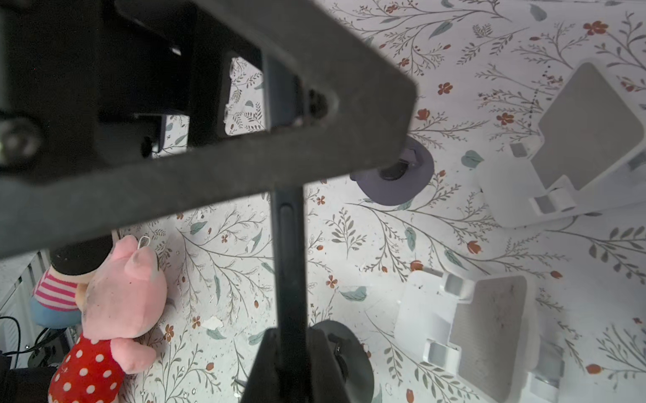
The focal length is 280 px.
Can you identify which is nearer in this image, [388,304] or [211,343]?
[388,304]

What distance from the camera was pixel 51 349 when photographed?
0.412 meters

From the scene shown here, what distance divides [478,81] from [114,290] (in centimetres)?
48.3

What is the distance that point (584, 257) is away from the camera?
0.822 ft

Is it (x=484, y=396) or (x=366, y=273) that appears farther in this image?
(x=366, y=273)

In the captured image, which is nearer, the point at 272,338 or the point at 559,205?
the point at 272,338

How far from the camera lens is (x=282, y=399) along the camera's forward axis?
7.2 centimetres

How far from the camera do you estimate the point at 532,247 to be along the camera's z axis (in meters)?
0.265

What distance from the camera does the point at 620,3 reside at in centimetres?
31.1

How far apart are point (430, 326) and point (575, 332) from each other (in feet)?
0.326

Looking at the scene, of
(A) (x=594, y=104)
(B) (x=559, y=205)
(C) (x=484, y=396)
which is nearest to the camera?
(C) (x=484, y=396)

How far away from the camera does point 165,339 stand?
36.2 centimetres

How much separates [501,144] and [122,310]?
0.454m

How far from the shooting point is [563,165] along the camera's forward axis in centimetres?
23.0

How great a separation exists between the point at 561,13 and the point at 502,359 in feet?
1.200

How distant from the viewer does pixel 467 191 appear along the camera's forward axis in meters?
0.298

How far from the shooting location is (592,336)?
23.4cm

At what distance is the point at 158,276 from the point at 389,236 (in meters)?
0.288

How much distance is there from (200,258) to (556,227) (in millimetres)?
397

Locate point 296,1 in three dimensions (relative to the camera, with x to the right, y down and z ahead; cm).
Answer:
(-0.4, -2.9, 4.1)

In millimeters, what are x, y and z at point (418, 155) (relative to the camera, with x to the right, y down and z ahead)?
(106, -50, 330)

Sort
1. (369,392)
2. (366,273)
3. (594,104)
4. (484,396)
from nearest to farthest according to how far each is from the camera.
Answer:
(484,396)
(594,104)
(369,392)
(366,273)

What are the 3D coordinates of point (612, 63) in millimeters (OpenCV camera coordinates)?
(277, -126, 294)
